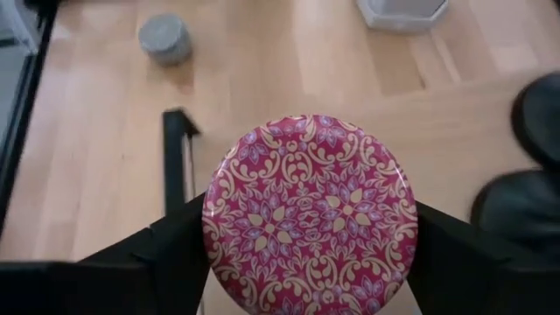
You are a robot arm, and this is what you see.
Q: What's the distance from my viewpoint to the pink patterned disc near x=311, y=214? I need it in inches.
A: 3.2 in.
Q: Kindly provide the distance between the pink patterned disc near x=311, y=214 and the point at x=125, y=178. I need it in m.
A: 0.318 m.
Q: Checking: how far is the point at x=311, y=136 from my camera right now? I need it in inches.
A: 3.2 in.
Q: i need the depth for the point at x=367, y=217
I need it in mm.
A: 80 mm.
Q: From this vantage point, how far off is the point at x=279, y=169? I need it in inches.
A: 3.2 in.
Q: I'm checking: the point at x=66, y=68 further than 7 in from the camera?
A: Yes.
